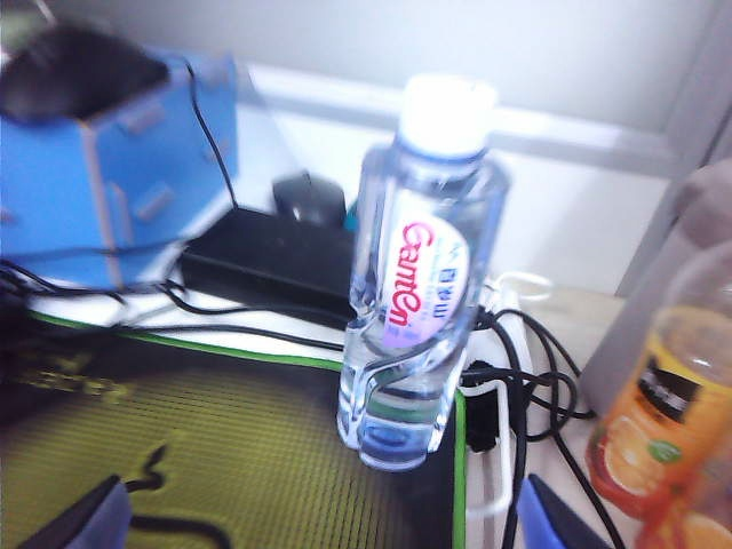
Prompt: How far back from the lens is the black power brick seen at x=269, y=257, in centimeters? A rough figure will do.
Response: The black power brick seen at x=269, y=257 sits about 35 cm away.

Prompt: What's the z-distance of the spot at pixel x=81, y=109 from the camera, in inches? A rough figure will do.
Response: That's 12 in.

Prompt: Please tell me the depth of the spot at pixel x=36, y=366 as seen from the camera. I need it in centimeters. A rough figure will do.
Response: 29 cm, roughly.

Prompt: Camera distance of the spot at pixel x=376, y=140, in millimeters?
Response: Somewhere near 476 mm.

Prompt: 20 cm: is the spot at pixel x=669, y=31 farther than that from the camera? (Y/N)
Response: Y

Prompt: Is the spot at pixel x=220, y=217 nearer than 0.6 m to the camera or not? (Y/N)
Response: Y

